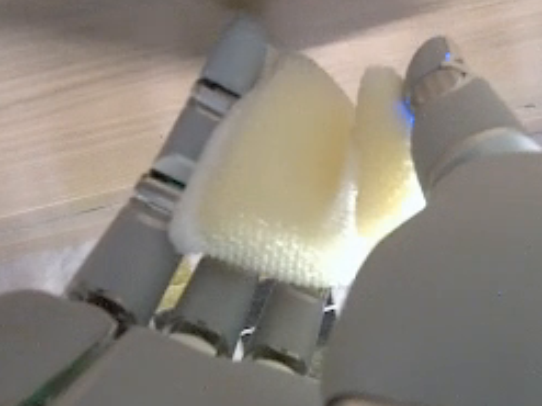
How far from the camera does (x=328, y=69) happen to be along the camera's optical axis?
8.86 inches

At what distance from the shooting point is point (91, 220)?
20.49 inches

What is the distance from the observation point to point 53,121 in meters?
0.21

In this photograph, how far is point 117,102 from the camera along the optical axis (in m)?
0.21

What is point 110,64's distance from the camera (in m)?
0.17

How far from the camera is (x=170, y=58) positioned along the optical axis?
177mm

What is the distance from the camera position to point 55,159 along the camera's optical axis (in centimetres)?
27.0

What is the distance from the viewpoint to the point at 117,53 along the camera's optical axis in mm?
166

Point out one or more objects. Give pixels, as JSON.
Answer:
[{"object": "pale yellow sponge", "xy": [271, 167]}]

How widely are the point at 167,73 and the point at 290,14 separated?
5.3 cm

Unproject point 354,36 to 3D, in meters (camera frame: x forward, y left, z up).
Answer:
(0.193, -0.034, 0.059)

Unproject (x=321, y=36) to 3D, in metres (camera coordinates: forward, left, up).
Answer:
(0.186, -0.020, 0.057)

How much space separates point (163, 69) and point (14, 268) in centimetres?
65.1
